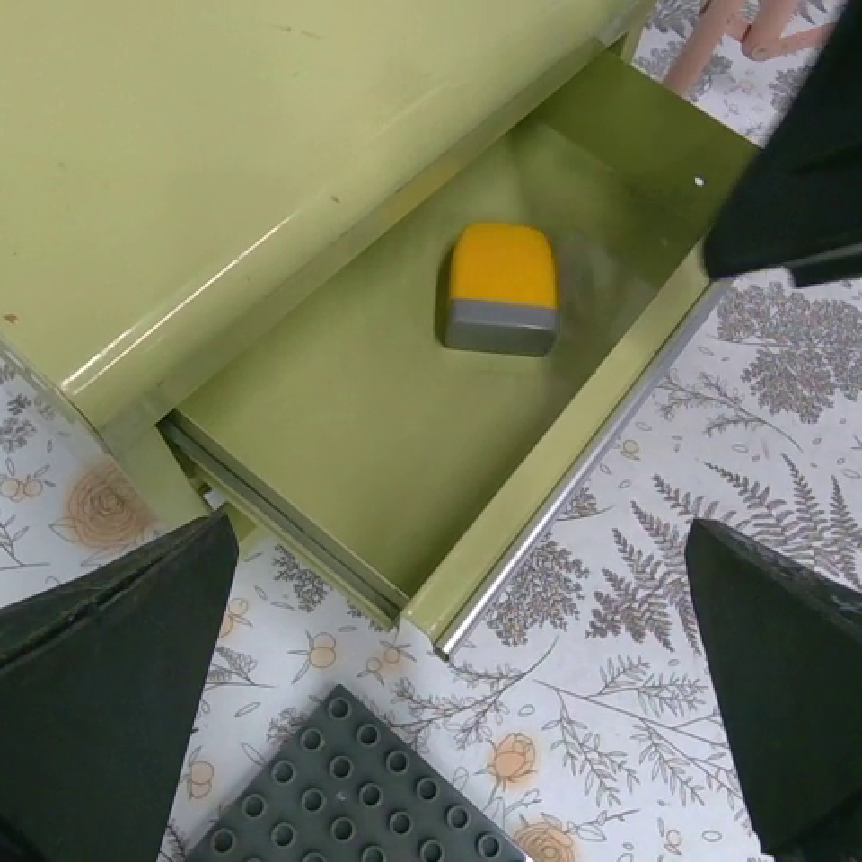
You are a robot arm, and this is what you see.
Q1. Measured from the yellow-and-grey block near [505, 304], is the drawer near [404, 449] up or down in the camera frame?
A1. Down

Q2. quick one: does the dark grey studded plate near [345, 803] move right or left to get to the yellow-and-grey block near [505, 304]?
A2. Right

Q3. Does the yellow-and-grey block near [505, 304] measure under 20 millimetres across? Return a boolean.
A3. False

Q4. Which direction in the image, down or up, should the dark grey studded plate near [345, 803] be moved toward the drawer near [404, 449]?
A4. Up

